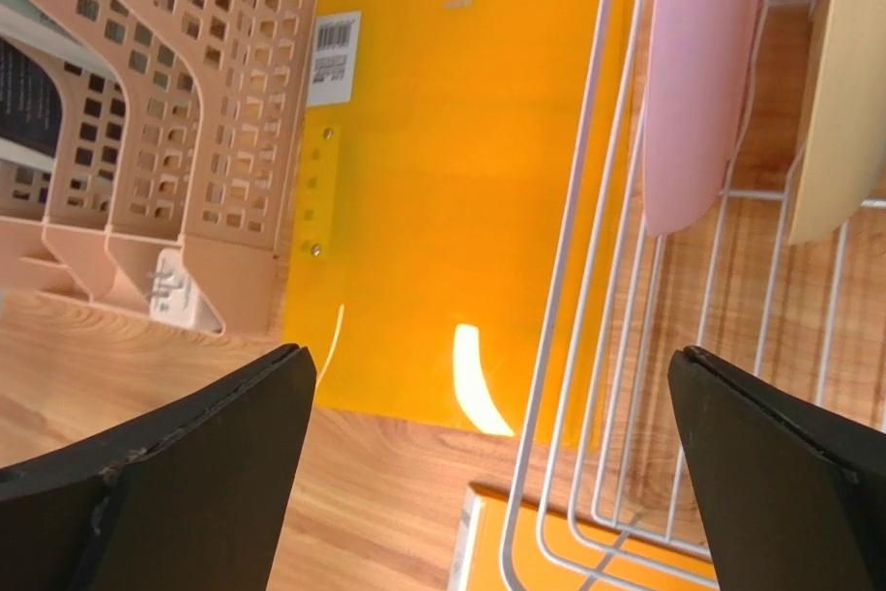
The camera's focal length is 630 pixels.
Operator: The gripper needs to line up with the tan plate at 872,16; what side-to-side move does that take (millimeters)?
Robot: right by 107 mm
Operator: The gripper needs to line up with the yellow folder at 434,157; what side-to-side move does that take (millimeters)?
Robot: left by 37 mm
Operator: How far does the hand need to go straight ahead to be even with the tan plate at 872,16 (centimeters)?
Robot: 8.5 cm
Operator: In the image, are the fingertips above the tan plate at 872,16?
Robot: no
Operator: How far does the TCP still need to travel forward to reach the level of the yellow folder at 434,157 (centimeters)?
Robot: 25.9 cm
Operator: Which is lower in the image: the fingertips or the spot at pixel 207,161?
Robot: the fingertips
